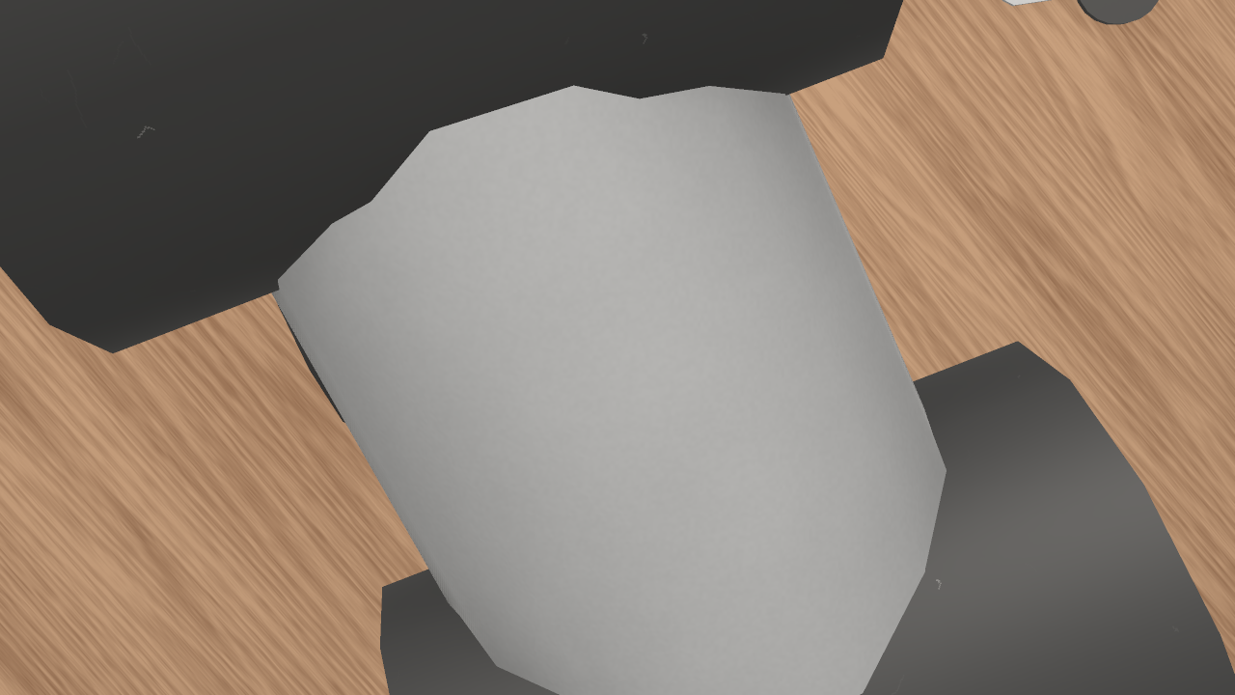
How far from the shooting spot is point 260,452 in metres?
0.53

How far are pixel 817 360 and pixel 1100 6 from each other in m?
0.37

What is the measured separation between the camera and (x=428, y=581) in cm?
24.3

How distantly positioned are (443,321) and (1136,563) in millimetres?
91

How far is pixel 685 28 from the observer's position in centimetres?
17.9

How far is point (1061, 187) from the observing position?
0.54 meters

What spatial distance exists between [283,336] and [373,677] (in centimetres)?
11.1

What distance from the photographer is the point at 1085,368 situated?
54.2cm

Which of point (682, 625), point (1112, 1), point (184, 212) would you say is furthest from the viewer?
point (1112, 1)

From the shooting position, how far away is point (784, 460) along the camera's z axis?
200 mm

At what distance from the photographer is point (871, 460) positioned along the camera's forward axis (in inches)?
8.17

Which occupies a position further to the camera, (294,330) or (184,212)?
(294,330)

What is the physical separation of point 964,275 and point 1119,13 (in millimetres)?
94

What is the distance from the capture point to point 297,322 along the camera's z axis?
0.21 m

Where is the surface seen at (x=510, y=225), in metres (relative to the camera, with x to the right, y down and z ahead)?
(-0.012, -0.013, 0.184)

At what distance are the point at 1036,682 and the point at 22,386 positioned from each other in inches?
15.72

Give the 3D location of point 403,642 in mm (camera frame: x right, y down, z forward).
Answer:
(-28, 39, 227)

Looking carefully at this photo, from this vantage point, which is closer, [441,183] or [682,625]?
[441,183]

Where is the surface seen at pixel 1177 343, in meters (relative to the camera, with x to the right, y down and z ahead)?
(0.178, -0.001, 0.543)

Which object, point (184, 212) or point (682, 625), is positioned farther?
point (682, 625)

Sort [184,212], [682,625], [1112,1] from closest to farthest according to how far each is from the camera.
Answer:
1. [184,212]
2. [682,625]
3. [1112,1]

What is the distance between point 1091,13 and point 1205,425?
0.444 ft

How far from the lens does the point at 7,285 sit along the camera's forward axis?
52.6 centimetres
